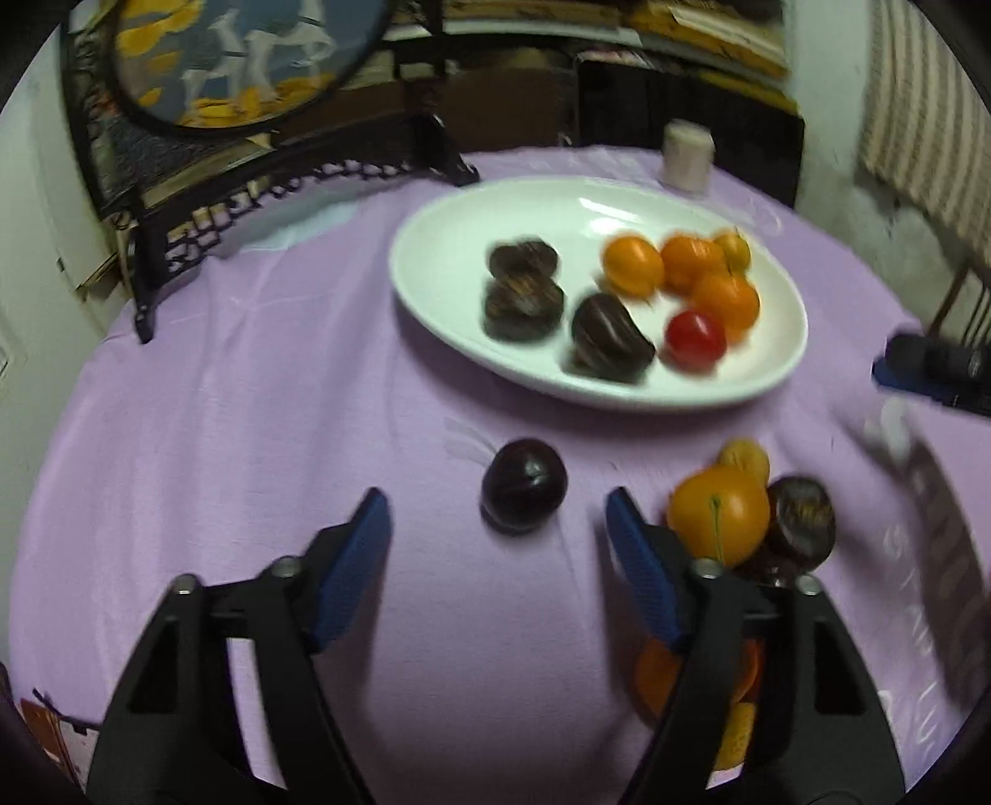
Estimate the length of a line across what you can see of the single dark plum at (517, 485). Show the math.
Actual span ≈ 2.6 cm
Edge pixels: (487, 468), (557, 508)
Span in pixels = √((557 - 487)² + (508 - 468)²) = 81 px
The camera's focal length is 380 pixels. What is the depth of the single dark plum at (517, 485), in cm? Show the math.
Distance = focal length · actual span / span in pixels = 380 · 2.6 / 81 = 12.2 cm
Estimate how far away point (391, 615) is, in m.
0.109
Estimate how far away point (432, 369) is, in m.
0.183
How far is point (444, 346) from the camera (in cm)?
19.4
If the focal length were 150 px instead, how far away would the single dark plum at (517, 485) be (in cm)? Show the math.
Distance = focal length · actual span / span in pixels = 150 · 2.6 / 81 = 4.8 cm
